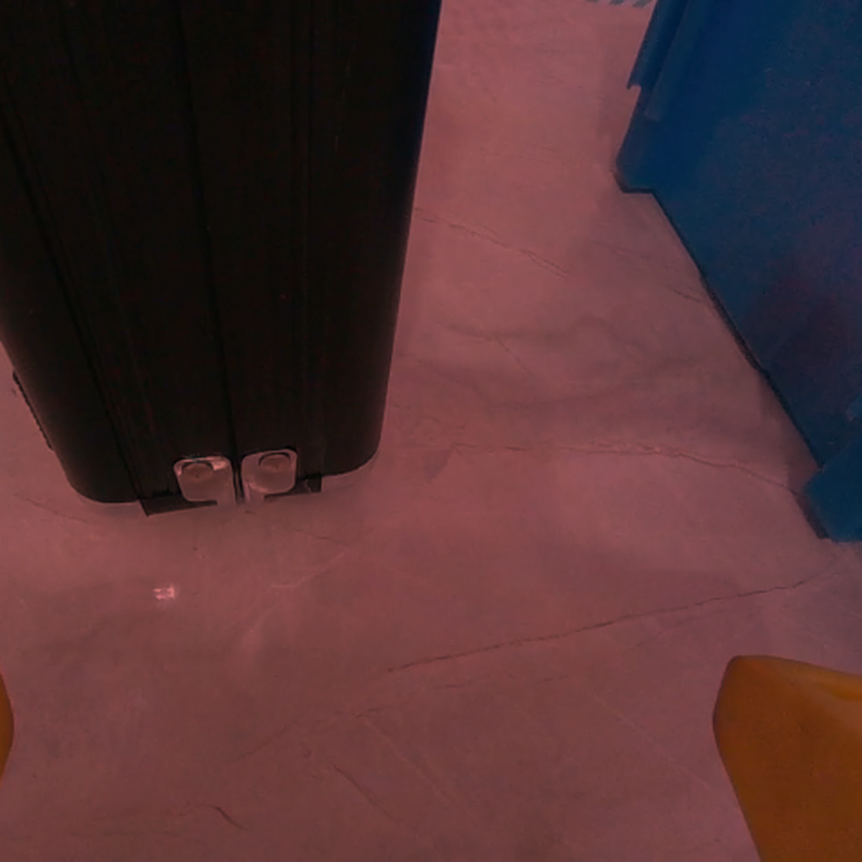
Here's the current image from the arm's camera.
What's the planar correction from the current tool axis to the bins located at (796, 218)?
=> right: 0.11 meters, up: 0.05 meters
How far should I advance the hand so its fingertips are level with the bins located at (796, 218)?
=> approx. 0.11 meters
